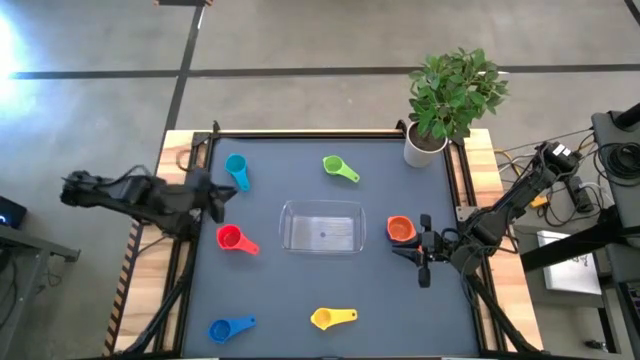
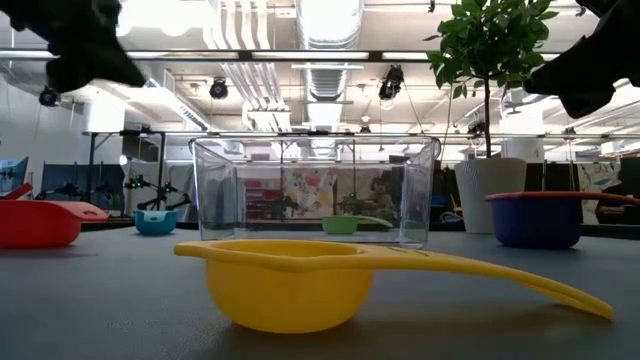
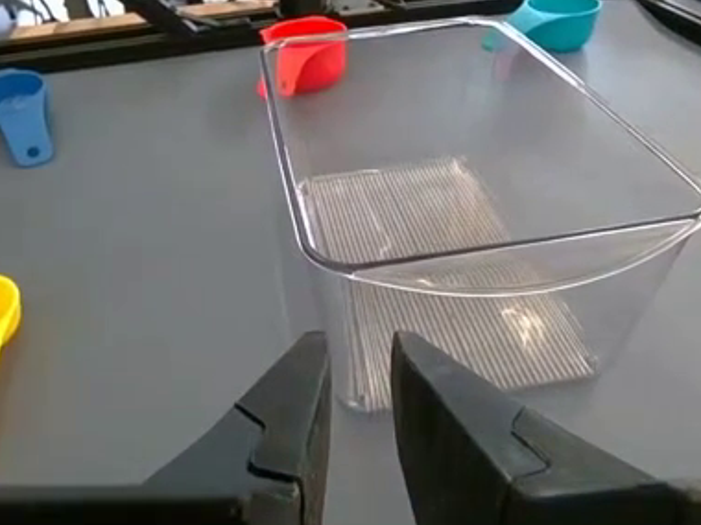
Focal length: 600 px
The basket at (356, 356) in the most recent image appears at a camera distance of 26.2 centimeters.
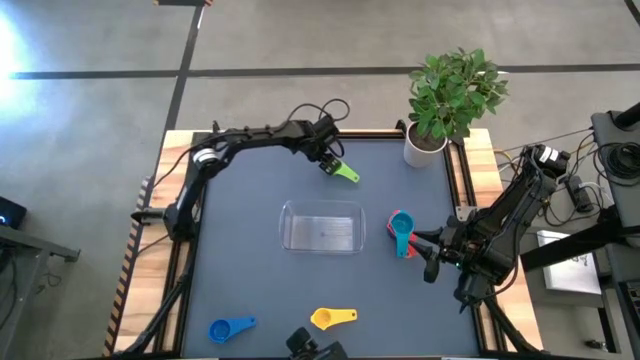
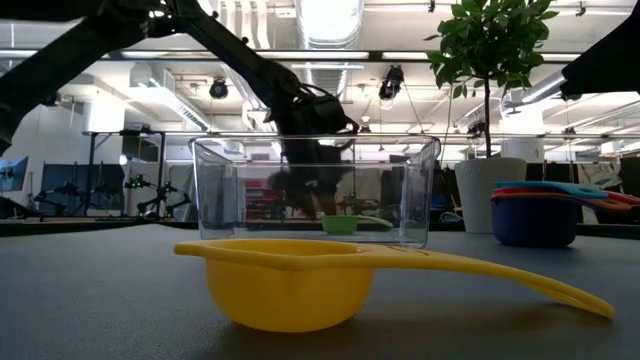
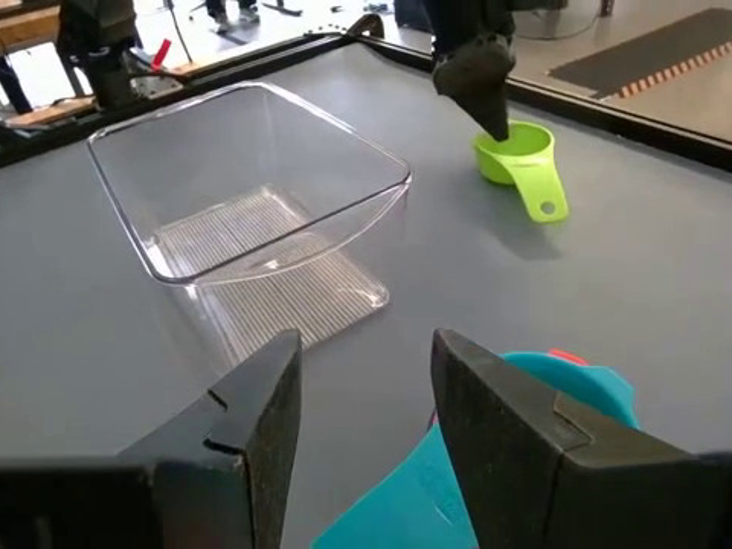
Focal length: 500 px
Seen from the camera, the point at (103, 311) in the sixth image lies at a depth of 37.9 centimeters.
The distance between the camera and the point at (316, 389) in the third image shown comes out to 8.1 centimeters.
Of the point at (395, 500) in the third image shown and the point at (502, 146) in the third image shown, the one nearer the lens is the point at (395, 500) in the third image shown.
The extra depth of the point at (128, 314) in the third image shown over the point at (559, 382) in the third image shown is 4.8 centimeters.
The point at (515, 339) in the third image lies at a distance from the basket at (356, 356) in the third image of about 7.4 centimeters.
